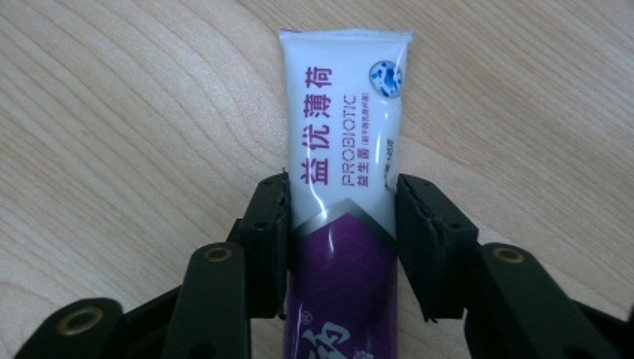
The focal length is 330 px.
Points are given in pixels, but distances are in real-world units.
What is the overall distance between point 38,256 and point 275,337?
85 millimetres

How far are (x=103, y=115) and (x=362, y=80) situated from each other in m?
0.093

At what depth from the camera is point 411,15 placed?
0.122m

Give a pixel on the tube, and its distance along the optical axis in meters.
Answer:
[346,165], 0.096 meters

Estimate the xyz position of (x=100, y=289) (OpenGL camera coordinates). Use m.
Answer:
(-0.072, -0.037, -0.108)

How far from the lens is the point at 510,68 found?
120 millimetres

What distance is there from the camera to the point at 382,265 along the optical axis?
0.079m

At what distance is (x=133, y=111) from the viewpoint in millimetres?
117

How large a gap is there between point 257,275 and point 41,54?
0.122 meters

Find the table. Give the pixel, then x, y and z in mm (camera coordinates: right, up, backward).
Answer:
(112, 112), at (-73, 24, -117)

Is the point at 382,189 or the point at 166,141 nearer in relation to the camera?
the point at 382,189

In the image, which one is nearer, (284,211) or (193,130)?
(284,211)

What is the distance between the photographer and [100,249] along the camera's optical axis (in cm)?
11.0

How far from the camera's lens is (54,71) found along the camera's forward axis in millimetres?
118

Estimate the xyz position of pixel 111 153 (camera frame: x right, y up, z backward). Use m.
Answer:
(-0.073, 0.009, -0.115)

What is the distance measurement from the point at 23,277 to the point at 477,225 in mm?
156

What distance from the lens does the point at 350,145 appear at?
0.097 m

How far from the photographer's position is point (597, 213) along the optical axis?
113 millimetres

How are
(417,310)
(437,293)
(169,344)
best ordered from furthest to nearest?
(417,310), (437,293), (169,344)
